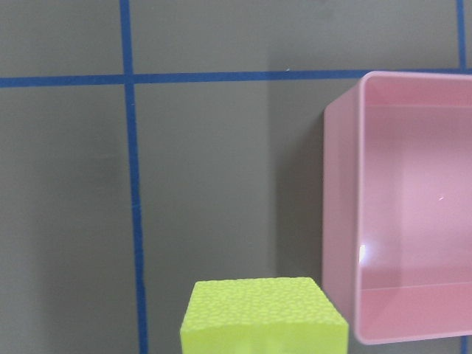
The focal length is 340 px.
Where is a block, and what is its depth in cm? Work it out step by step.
Pixel: (264, 315)
Edge pixels: (185, 315), (340, 315)
Apparent size = 340 - 185 = 155 px
Actual size: about 5.3 cm
Distance = focal length * actual size / apparent size = 340 * 5.3 / 155 = 11.6 cm
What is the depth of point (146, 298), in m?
0.391
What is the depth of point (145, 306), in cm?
39.1
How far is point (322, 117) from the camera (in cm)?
41.2
